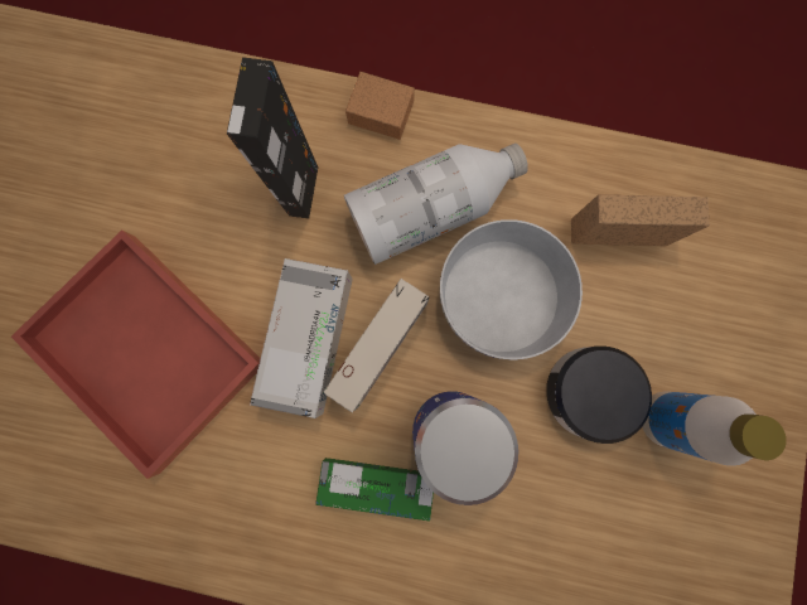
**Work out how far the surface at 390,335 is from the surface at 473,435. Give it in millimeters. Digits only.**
110

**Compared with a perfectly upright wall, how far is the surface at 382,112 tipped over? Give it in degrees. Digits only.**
90

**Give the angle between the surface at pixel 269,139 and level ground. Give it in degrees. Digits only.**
90

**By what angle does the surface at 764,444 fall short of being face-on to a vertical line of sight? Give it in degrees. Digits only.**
0

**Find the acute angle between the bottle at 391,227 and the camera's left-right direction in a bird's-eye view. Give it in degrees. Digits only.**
25

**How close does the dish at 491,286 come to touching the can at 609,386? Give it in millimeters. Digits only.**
20

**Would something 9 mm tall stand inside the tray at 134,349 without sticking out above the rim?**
yes

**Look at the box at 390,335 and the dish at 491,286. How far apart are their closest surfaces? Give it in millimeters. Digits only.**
10

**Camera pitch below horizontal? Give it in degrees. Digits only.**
82

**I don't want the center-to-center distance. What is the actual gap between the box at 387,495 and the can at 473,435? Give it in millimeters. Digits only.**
4

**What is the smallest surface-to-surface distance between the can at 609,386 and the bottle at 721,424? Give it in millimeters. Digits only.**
8

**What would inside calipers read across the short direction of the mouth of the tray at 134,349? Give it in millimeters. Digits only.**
125

